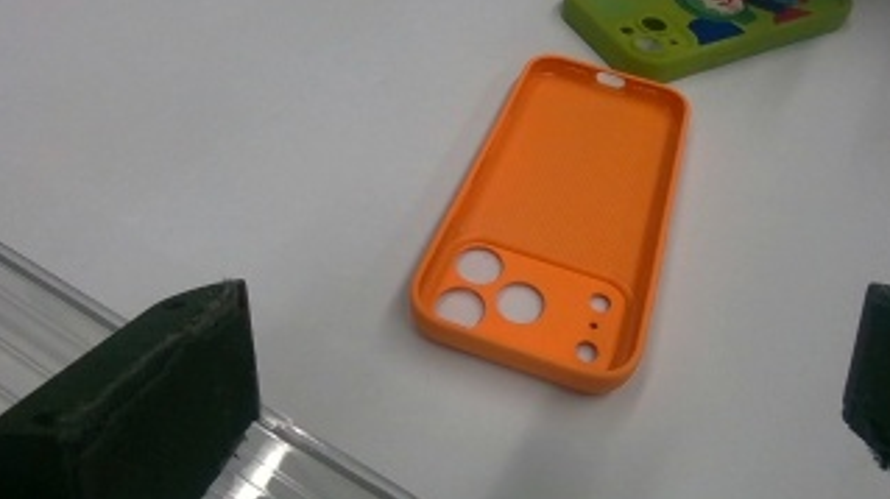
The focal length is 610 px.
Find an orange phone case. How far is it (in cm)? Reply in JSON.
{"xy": [562, 207], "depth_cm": 23.1}
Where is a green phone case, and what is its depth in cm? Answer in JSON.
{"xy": [707, 4], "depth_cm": 31.1}
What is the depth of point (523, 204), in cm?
23.0
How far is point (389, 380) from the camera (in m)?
0.186
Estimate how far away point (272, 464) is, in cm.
16.7
